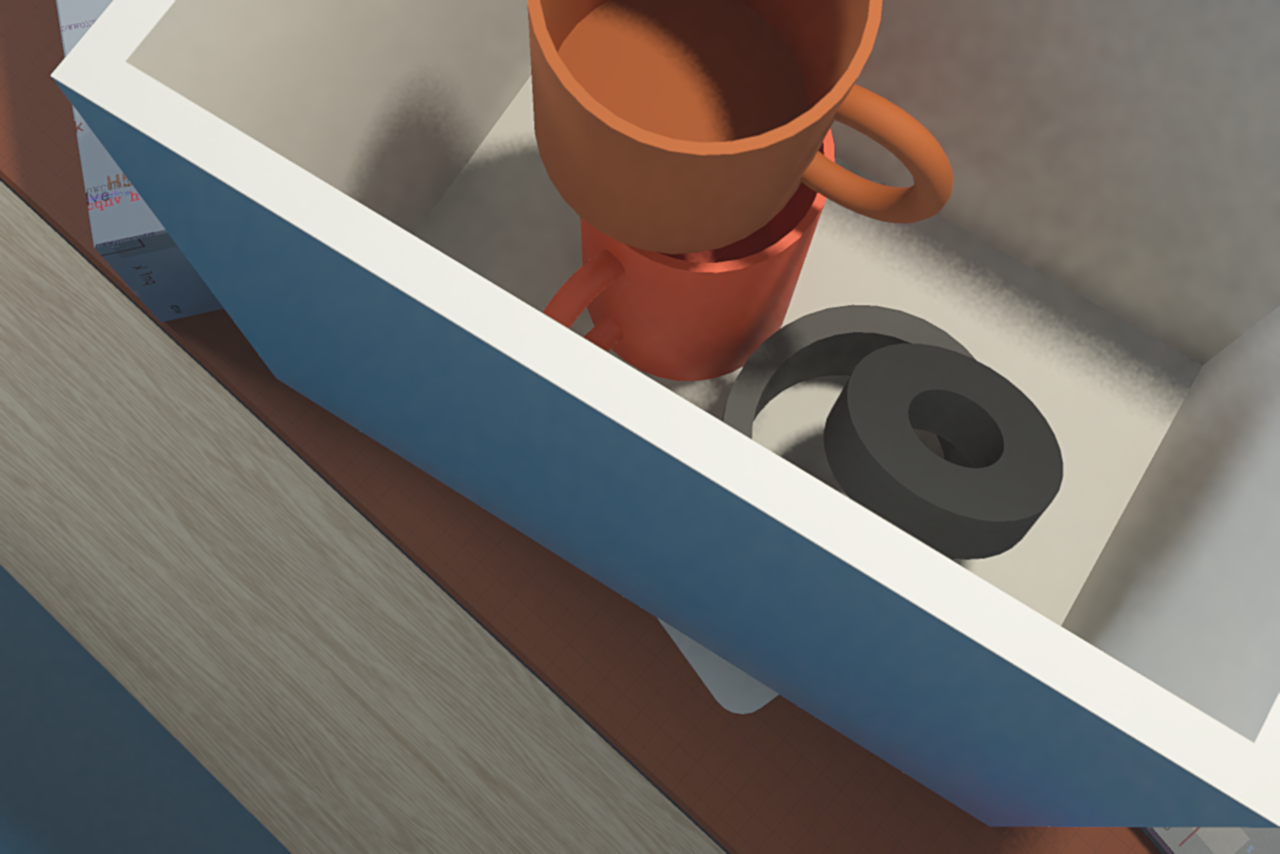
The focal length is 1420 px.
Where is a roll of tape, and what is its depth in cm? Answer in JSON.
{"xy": [927, 482], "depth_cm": 41.5}
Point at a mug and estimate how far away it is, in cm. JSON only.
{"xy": [714, 98], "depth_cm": 42.6}
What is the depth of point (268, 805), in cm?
127.1
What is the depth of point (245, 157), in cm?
30.8
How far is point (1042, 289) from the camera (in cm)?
53.7
